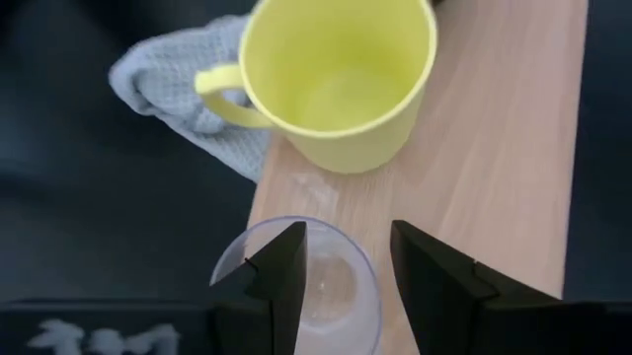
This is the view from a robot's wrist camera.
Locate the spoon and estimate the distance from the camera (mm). I'd need a view that shows the spoon, and this one doesn't.
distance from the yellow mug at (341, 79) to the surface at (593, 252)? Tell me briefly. The distance is about 205 millimeters.
